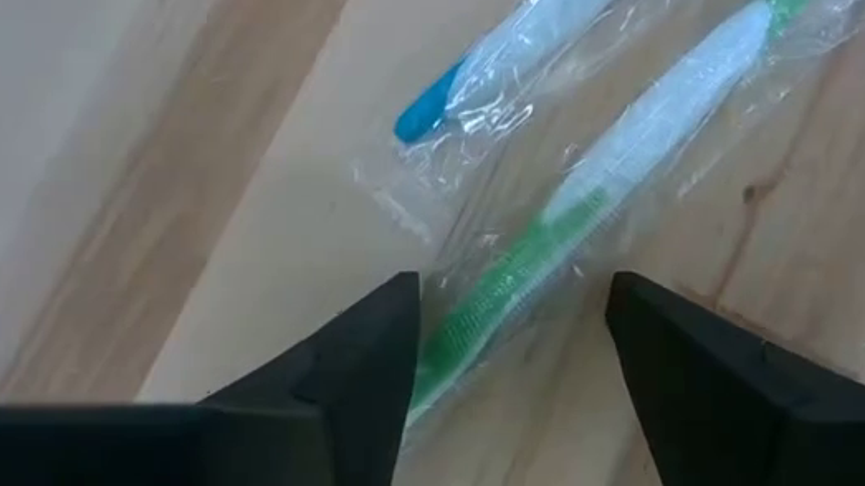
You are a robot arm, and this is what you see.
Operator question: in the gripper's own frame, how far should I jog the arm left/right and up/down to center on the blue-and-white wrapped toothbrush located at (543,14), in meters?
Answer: Right 0.002 m, then up 0.053 m.
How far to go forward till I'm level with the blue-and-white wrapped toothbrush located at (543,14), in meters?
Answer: 0.012 m.
